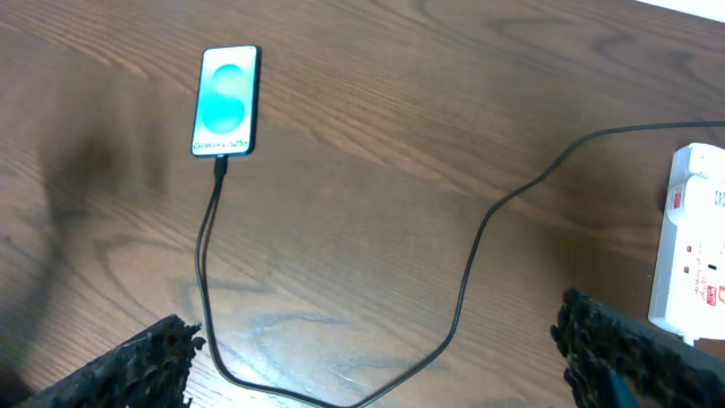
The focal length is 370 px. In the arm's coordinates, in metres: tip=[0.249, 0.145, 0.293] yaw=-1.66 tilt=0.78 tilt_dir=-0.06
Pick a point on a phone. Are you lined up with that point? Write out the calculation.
Phone: pixel (224, 119)
Where the gripper would land if lowered vertically: (368, 337)
Error right in the picture ≈ -0.176 m
Error up in the picture ≈ 0.250 m
Picture right, in the arm's axes = (cos(yaw), sin(yaw)) = (cos(-1.66), sin(-1.66)) = (-0.089, -0.996)
Picture up, in the arm's axes = (-sin(yaw), cos(yaw)) = (0.996, -0.089)
Move = error right × picture right + error up × picture up = -0.176 × (-0.089, -0.996) + 0.250 × (0.996, -0.089) = (0.265, 0.153) m
New position = tip + move = (0.249, 0.145) + (0.265, 0.153) = (0.514, 0.298) m
Distance to move = √(0.265² + 0.153²) = 0.306 m
Lined up (within 0.02 m)? 0.306 ≥ 0.02, so no
